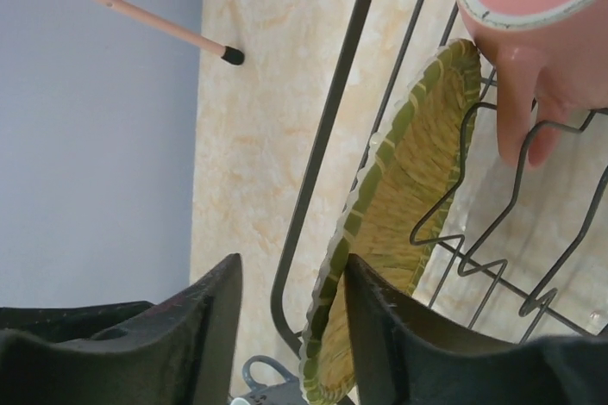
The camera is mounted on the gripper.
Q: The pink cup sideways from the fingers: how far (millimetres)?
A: right: 98
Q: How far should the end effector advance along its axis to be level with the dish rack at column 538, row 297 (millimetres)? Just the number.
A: 28
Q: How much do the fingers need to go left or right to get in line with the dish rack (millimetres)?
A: right: 153
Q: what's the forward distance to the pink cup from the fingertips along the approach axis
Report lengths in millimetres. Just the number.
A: 43
